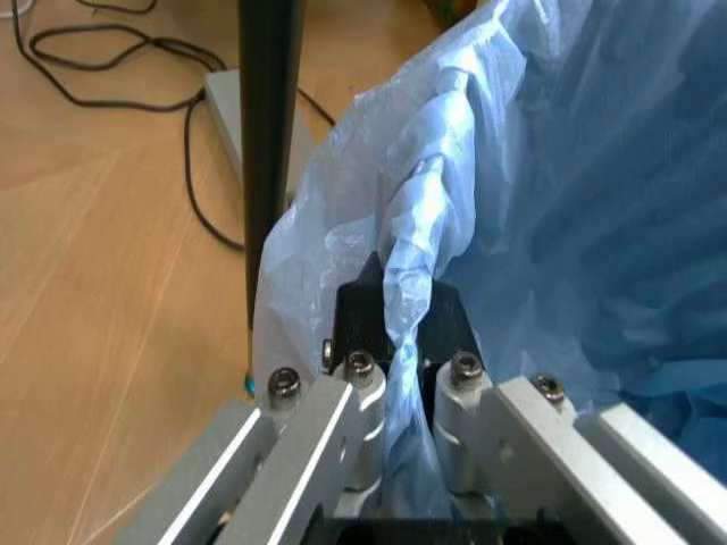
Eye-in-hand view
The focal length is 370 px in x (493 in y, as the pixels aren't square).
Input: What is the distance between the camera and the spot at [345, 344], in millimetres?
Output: 97 millimetres
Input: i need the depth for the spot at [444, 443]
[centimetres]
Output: 9.1 centimetres
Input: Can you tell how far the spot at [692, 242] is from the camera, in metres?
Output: 0.167 metres
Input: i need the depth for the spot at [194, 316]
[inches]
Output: 19.6 inches
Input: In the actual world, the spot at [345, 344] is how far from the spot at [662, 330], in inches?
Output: 7.0 inches
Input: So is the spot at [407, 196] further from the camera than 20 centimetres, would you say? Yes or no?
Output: no
